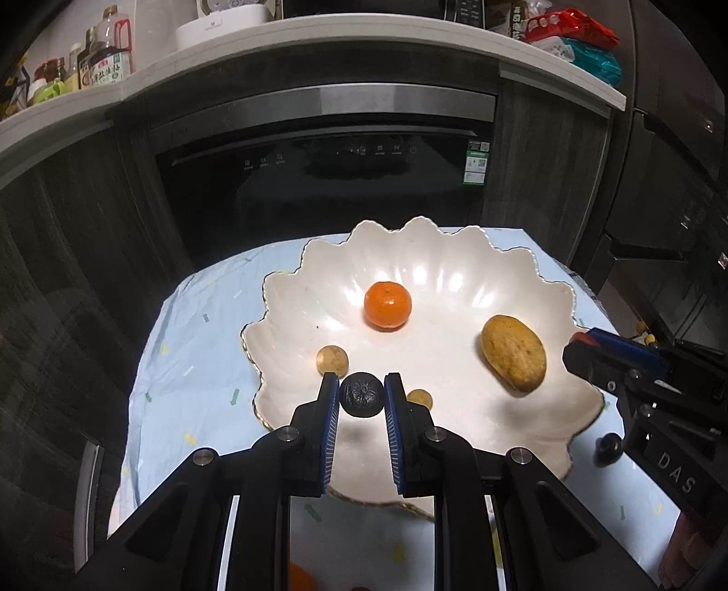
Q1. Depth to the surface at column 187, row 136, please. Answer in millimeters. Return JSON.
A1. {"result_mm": 335}

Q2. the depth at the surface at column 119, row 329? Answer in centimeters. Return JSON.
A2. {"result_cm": 30.8}

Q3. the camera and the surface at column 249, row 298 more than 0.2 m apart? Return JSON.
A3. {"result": true}

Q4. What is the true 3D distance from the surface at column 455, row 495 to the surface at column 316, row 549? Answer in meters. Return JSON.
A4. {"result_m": 0.154}

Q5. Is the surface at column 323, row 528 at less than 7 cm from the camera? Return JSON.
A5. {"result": false}

